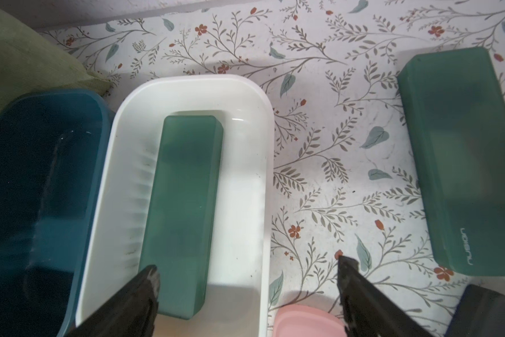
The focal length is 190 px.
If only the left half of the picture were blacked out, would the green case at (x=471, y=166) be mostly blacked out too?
no
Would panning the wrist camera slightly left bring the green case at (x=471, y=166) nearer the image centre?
no
